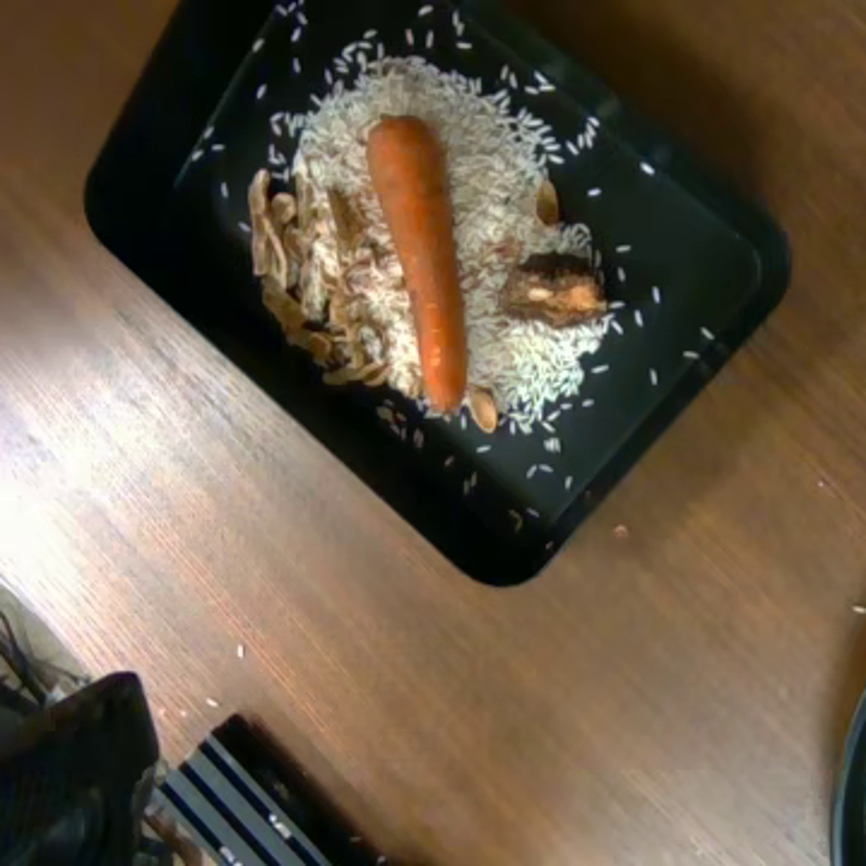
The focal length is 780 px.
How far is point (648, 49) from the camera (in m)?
0.32
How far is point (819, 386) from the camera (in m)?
0.32
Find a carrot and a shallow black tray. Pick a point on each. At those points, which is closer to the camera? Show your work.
Carrot: pixel (405, 157), depth ~ 32.0 cm
Shallow black tray: pixel (164, 193), depth ~ 38.0 cm
Depths: 32.0 < 38.0
Closer to the camera: carrot
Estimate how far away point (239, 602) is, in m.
0.41
